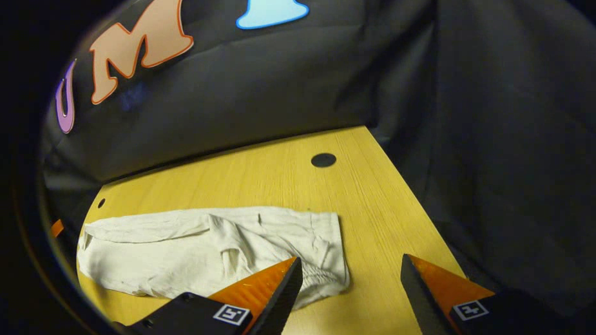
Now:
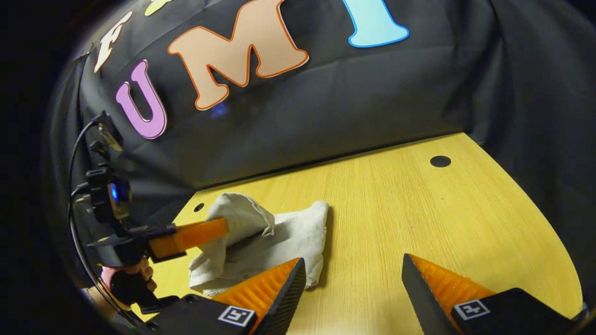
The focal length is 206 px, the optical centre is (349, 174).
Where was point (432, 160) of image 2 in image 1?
[314, 158]
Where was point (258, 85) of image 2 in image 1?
[142, 75]
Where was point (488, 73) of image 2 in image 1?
[405, 58]
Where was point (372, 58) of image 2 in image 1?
[258, 40]
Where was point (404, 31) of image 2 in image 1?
[302, 10]
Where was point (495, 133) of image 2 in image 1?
[405, 128]
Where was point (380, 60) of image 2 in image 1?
[266, 40]
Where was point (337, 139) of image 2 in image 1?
[213, 133]
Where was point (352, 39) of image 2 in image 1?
[240, 21]
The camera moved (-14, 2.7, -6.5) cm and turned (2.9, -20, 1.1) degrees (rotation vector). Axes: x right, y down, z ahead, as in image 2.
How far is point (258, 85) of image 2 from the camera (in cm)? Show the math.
In image 1: (142, 75)
Lens distortion: too large to triangulate
Depth by eye ≈ 46.8 cm
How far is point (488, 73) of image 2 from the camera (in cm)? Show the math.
In image 1: (405, 58)
Lens distortion: too large to triangulate
Depth by eye ≈ 45.2 cm
